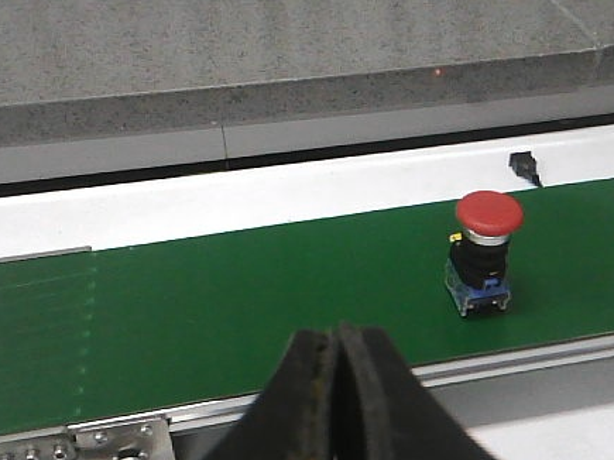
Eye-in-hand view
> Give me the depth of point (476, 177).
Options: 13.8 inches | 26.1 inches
26.1 inches
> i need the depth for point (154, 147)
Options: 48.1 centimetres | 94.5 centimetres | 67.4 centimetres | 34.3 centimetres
67.4 centimetres
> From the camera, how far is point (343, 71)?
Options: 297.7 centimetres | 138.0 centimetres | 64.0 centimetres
64.0 centimetres
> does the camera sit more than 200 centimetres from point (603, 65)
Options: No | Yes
No
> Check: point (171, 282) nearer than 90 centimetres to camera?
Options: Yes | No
Yes
